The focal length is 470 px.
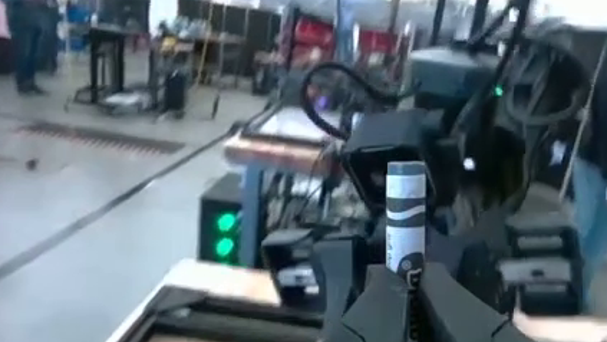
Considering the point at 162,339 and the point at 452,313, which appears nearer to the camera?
the point at 452,313

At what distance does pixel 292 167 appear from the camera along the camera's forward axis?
5.004ft

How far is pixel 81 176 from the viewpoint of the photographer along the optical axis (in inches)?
142.95

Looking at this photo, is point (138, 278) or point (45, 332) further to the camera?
point (138, 278)

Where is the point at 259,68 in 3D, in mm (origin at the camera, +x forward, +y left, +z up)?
(5265, 456, 1103)

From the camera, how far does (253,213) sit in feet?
5.40

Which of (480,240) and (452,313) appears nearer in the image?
(452,313)

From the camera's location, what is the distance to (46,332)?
188.6 centimetres

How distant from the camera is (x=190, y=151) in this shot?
4574 millimetres

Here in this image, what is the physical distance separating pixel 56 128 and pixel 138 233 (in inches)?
96.42

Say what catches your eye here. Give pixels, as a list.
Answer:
- grey crayon [405, 220]

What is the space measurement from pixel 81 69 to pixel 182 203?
2942mm

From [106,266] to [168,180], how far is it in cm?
139.6

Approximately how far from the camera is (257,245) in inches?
67.99

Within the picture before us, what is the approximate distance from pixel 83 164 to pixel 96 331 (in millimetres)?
2254

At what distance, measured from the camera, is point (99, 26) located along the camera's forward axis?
5317 millimetres

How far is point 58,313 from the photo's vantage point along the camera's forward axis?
2.00 meters

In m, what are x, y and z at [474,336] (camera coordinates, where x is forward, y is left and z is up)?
(0.065, -0.026, -0.025)
